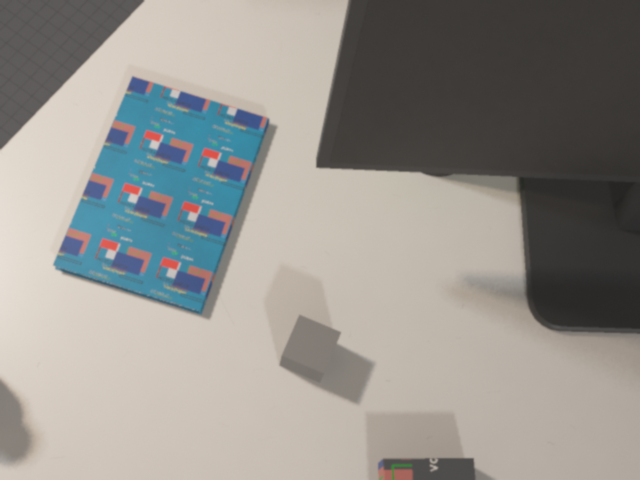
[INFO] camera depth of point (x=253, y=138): 83 cm
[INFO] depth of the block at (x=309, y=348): 75 cm
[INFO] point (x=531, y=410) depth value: 78 cm
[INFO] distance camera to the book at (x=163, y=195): 81 cm
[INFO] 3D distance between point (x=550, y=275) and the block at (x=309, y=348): 22 cm
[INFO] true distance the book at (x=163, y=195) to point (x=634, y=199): 39 cm
